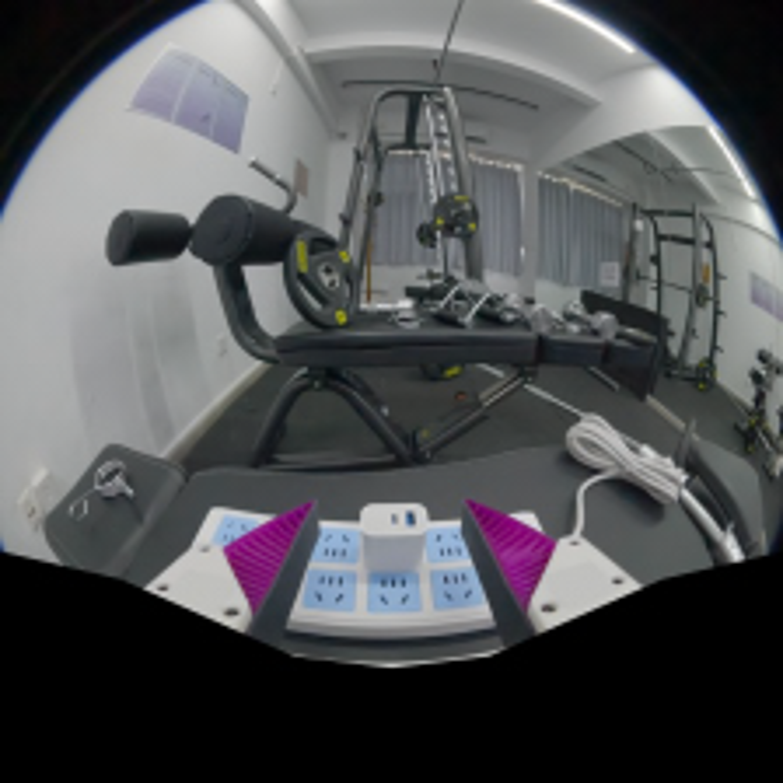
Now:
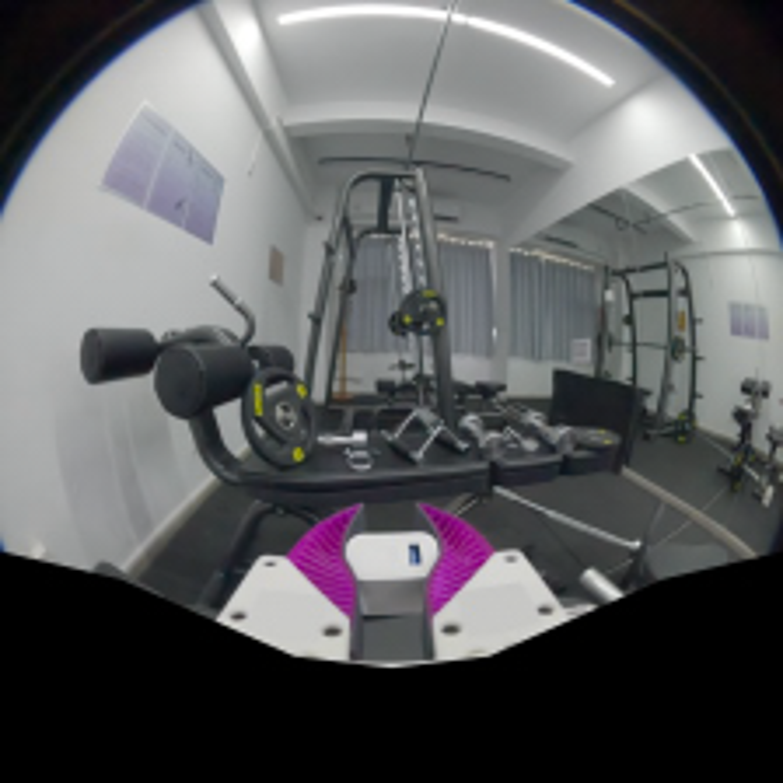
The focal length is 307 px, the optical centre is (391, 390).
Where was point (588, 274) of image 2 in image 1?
[616, 209]
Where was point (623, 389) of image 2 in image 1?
[651, 316]
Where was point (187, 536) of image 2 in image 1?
[210, 441]
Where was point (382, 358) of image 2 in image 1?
[409, 270]
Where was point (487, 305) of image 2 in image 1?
[516, 224]
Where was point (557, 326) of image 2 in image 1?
[585, 253]
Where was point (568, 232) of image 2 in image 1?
[596, 165]
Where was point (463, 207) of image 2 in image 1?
[491, 131]
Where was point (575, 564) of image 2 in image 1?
hidden
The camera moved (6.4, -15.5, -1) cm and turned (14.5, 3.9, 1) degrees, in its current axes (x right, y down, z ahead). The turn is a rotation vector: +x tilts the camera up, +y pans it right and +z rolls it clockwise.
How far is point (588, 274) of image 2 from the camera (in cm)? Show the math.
Same point in image 1: (616, 209)
Lens distortion: too large to triangulate
Estimated depth ~ 446.8 cm
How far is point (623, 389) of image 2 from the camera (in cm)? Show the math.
Same point in image 1: (651, 316)
Lens distortion: too large to triangulate
Estimated depth ~ 185.9 cm
